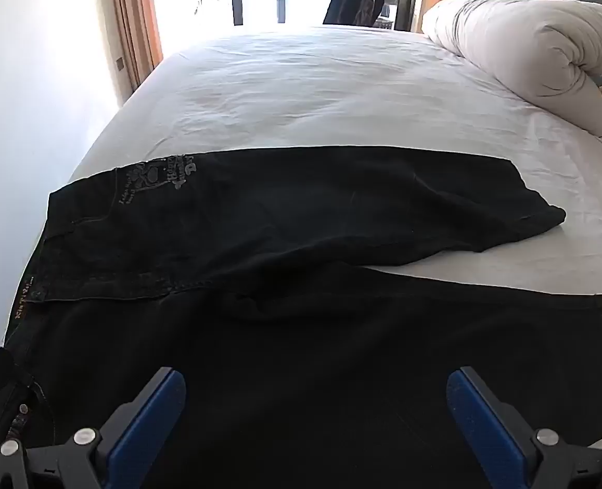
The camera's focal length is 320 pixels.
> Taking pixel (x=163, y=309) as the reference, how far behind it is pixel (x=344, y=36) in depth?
73.3 cm
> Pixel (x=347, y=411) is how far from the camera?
19.8 cm
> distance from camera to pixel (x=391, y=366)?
22.2 cm
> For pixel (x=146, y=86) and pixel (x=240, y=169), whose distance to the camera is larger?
Pixel (x=146, y=86)
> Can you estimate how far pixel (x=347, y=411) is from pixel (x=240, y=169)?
28.6 cm
